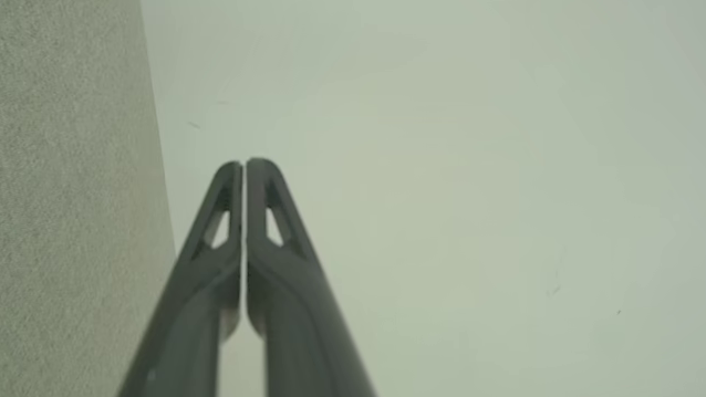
Need to know the nearer one: point [14, 53] or point [70, 294].

point [14, 53]

Need to know the nearer one: point [6, 155] or point [93, 179].

point [6, 155]

Need to know the nearer one: point [89, 334] or point [13, 118].

point [13, 118]

Any idea how far point [6, 155] is from point [89, 334] (millimetres)? Number only.

152

Say how far point [70, 294] is from point [93, 179]. Give it in millimetres. Number only.

81

What's the length of the vector from point [13, 118] to point [14, 53] (millimetres)? Number only.

33

